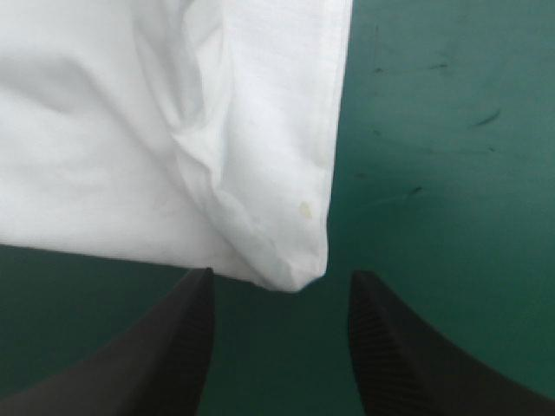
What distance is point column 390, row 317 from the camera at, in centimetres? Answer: 9.1 cm
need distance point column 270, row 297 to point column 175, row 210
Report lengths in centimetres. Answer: 4.7 cm
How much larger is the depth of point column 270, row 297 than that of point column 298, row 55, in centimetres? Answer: 2.4 cm
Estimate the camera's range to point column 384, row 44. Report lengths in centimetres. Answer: 13.2 cm
